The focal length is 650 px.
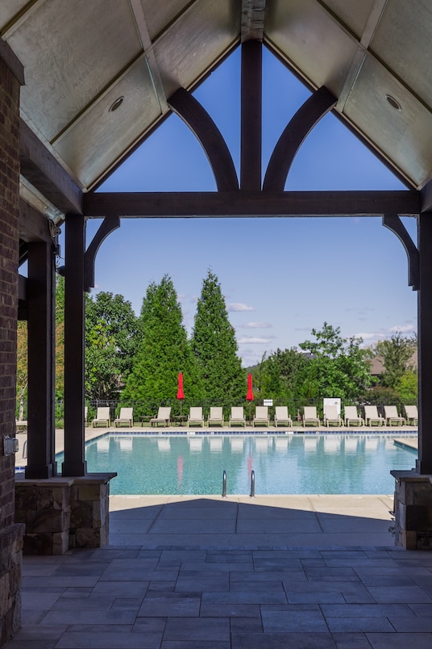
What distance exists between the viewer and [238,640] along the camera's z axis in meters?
4.16

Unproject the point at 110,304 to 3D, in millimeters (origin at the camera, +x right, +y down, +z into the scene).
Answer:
(-3944, -732, 24402)

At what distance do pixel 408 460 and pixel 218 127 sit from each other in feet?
34.8

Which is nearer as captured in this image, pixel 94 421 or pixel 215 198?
pixel 215 198

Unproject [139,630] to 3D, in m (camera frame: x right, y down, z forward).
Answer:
(-0.51, 2.04, 4.35)

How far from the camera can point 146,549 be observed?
645 cm

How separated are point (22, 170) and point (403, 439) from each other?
48.6 ft

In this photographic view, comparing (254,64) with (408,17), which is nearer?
(408,17)

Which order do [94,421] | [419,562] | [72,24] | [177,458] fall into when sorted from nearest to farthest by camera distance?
[72,24] < [419,562] < [177,458] < [94,421]

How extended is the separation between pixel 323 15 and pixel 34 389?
14.8 feet

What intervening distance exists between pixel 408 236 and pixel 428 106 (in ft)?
5.27

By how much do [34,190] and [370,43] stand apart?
10.8 feet

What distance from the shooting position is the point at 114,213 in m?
6.88

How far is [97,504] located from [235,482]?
20.6 feet

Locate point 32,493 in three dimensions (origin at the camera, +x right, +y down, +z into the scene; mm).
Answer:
(-1800, 1659, 6428)

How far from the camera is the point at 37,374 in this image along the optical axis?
266 inches

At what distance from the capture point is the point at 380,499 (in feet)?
30.2

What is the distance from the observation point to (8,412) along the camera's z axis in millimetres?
4282

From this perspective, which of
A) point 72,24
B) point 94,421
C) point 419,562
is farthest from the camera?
point 94,421

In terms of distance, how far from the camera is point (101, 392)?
79.5 feet

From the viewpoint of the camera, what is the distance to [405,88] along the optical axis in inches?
223

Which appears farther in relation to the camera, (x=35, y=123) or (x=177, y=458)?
(x=177, y=458)

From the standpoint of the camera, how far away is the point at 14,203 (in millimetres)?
4448
